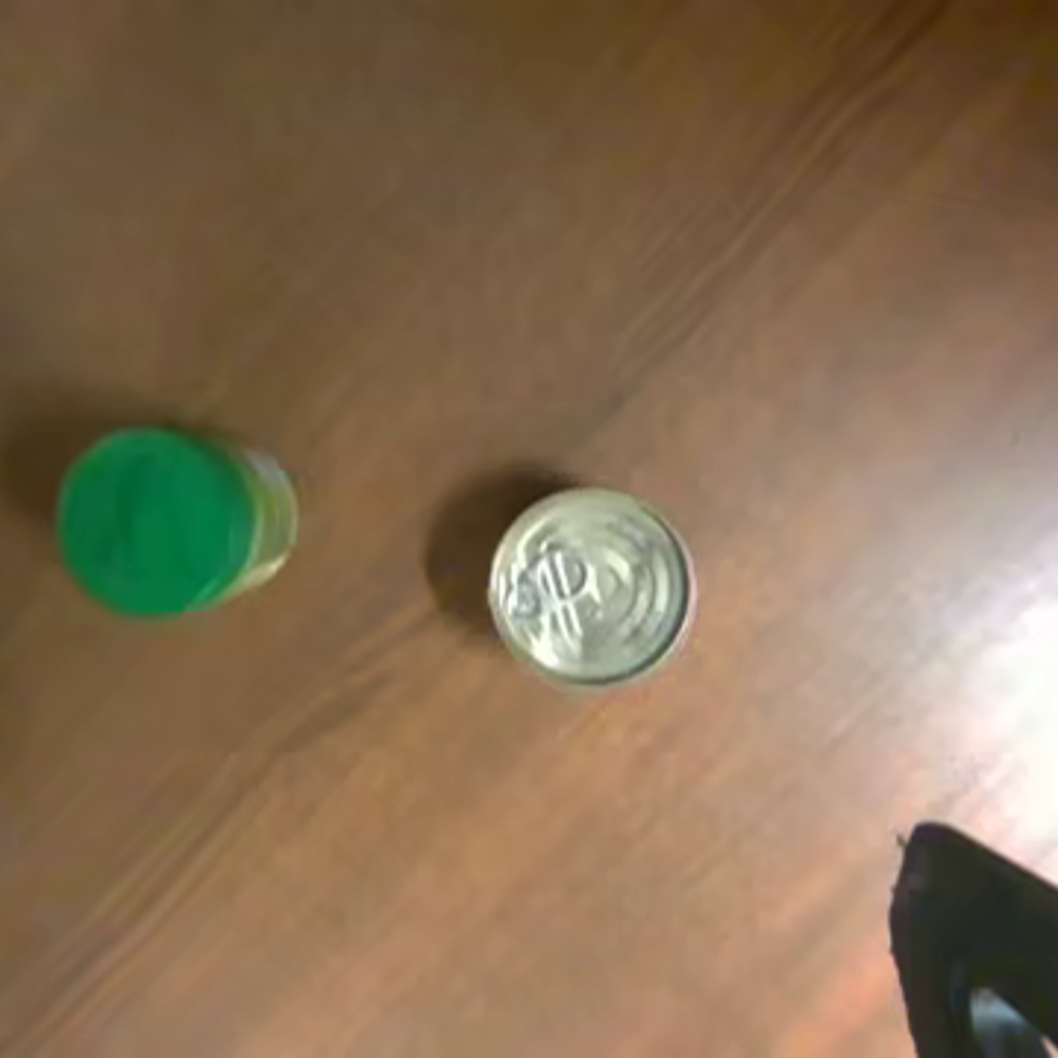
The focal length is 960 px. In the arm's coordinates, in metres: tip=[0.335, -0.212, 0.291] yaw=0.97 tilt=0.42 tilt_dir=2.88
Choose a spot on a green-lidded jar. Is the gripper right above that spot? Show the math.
Green-lidded jar: at (177, 509)
Going straight down, the gripper lands at: (517, 595)
Error right in the image ≈ -0.114 m
Error up in the image ≈ 0.032 m
Image right, in the arm's axes = (cos(yaw), sin(yaw)) = (cos(0.97), sin(0.97)) = (0.565, 0.825)
Image up, in the arm's axes = (-sin(yaw), cos(yaw)) = (-0.825, 0.565)
Move = error right * image right + error up * image up = -0.114 * (0.565, 0.825) + 0.032 * (-0.825, 0.565) = (-0.091, -0.076) m
Goal = tip + move = (0.335, -0.212) + (-0.091, -0.076) = (0.244, -0.288) m
Distance to move = sqrt((-0.091)^2 + (-0.076)^2) = 0.119 m
Lined up (within 0.02 m)? 0.119 >= 0.02, so no
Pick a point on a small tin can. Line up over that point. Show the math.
Small tin can: at (589, 574)
Going straight down, the gripper lands at: (517, 595)
Error right in the image ≈ 0.027 m
Error up in the image ≈ 0.008 m
Image right, in the arm's axes = (cos(yaw), sin(yaw)) = (cos(0.97), sin(0.97)) = (0.565, 0.825)
Image up, in the arm's axes = (-sin(yaw), cos(yaw)) = (-0.825, 0.565)
Move = error right * image right + error up * image up = 0.027 * (0.565, 0.825) + 0.008 * (-0.825, 0.565) = (0.009, 0.027) m
Goal = tip + move = (0.335, -0.212) + (0.009, 0.027) = (0.344, -0.185) m
Distance to move = sqrt(0.009^2 + 0.027^2) = 0.028 m
Lined up to begin with (within 0.02 m)? 0.028 >= 0.02, so no
